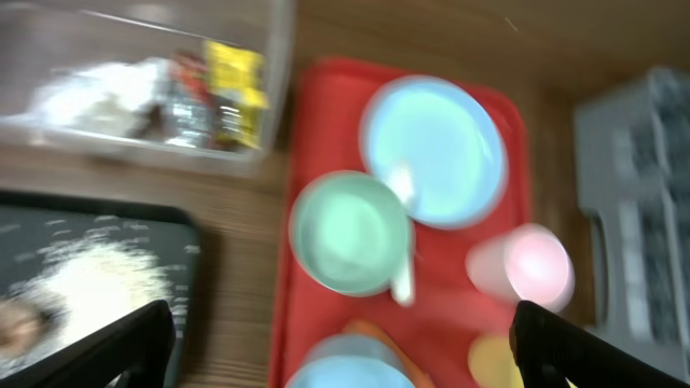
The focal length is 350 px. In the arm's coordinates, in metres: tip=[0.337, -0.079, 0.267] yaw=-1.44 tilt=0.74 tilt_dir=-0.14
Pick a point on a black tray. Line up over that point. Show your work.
Black tray: at (32, 210)
Spot straight below the gripper: (280, 294)
Offset right in the picture ≈ -0.231 m
Offset up in the picture ≈ 0.074 m
Picture right, in the arm's axes = (cos(yaw), sin(yaw)) = (cos(-1.44), sin(-1.44)) = (0.130, -0.991)
Picture up, in the arm's axes = (-sin(yaw), cos(yaw)) = (0.991, 0.130)
Move = offset right × picture right + offset up × picture up = -0.231 × (0.130, -0.991) + 0.074 × (0.991, 0.130) = (0.043, 0.239) m
Target = tip + move = (0.337, -0.079) + (0.043, 0.239) = (0.380, 0.160) m
Length of the move = √(0.043² + 0.239²) = 0.243 m
Already lined up (within 0.02 m)? 0.243 ≥ 0.02, so no
